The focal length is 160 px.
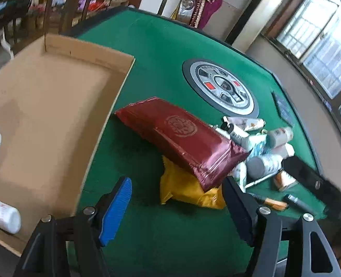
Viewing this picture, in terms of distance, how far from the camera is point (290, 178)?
9.86 inches

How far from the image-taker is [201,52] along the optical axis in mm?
463

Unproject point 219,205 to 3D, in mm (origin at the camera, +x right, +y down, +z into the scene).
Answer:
(59, 82, 176)

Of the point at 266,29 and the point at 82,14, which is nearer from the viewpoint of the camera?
the point at 82,14

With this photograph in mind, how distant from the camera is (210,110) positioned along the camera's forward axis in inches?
11.79

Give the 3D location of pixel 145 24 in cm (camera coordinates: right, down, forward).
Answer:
(-9.3, -41.0, 46.3)

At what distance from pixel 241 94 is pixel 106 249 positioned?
1.417 ft

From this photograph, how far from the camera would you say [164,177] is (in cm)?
17.7

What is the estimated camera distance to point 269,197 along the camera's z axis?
0.233 m

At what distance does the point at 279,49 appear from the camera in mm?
1332

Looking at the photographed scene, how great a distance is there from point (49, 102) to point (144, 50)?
0.257m

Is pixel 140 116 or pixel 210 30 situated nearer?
pixel 140 116

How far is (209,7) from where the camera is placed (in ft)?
2.999

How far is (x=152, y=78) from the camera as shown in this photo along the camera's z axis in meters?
0.291

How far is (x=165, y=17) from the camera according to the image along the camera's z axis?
0.587 m

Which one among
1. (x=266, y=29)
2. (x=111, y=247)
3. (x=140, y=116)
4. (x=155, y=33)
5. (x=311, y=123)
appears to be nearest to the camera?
(x=111, y=247)

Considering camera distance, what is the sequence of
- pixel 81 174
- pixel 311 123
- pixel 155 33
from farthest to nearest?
pixel 311 123 > pixel 155 33 > pixel 81 174

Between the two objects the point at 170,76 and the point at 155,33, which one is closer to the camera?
the point at 170,76

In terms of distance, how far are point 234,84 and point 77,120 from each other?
0.399 meters

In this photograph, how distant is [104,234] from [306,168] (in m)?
0.163

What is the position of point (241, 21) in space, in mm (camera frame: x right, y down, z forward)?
(853, -1442, 1427)

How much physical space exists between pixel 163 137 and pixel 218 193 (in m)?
0.093
